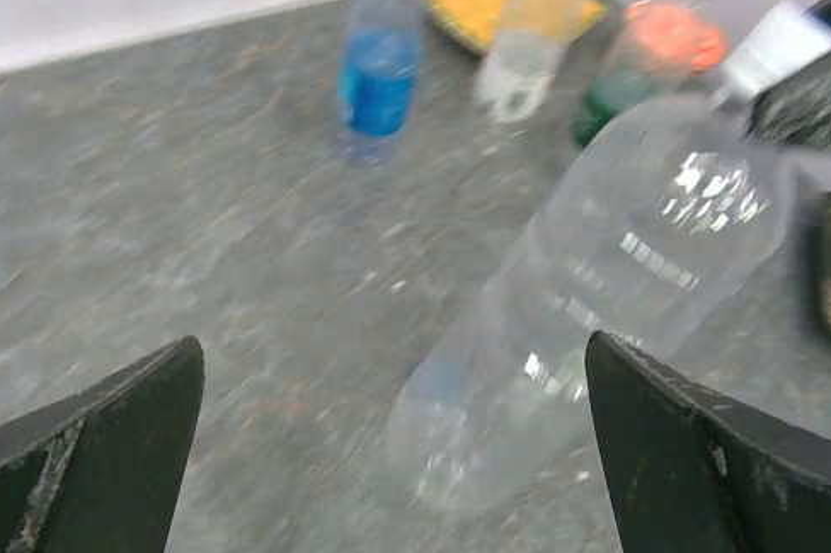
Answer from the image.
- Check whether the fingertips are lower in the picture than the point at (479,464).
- No
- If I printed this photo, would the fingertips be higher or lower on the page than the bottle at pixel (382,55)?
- Lower
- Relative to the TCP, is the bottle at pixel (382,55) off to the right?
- No
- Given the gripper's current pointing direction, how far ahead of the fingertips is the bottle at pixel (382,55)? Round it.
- 37 cm
